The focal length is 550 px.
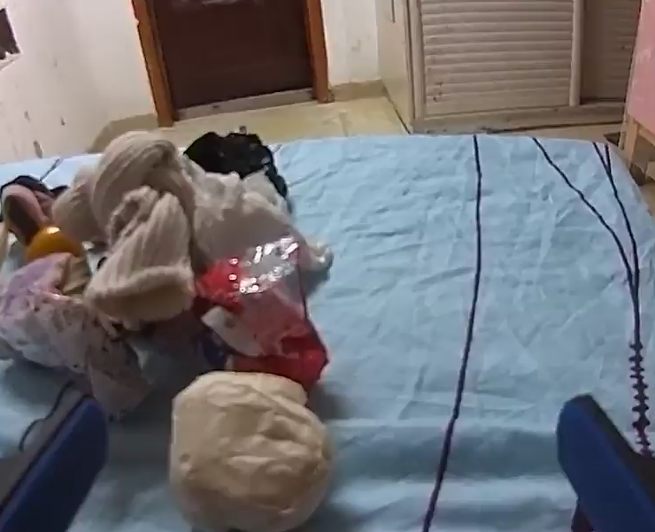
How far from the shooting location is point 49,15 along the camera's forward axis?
6.391ft

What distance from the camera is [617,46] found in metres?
2.014

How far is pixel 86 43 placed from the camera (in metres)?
2.343

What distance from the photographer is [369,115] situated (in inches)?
96.23

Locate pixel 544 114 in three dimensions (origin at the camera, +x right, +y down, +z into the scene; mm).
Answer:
(926, -642, 2135)

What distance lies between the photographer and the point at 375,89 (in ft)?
8.655

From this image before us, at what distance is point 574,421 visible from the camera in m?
0.105

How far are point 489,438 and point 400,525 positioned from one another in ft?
0.149

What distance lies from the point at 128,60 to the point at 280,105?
80.7 cm

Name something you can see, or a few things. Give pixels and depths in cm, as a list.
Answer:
- blue sheet [457,316]: 24.5 cm
- cream wad [249,462]: 15.5 cm

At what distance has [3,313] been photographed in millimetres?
228

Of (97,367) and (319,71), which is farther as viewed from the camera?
(319,71)

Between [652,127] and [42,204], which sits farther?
[652,127]

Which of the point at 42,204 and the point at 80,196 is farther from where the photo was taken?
the point at 42,204

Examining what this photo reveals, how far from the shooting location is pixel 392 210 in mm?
325

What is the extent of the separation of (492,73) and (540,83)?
22.7 centimetres

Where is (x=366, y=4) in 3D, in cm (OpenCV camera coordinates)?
(18.7, -124.4, 239.1)

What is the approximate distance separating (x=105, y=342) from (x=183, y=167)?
10.6 centimetres
